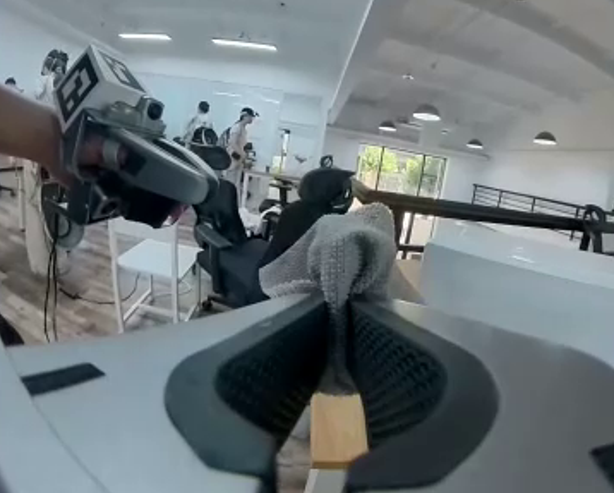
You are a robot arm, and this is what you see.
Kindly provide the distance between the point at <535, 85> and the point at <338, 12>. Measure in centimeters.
458.7cm.
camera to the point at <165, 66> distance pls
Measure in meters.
5.030m.
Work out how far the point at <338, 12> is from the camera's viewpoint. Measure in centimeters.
320.6cm.
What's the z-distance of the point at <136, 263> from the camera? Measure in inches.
53.4in.
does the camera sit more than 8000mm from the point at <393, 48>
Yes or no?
No.
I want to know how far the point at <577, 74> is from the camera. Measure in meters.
2.686m.
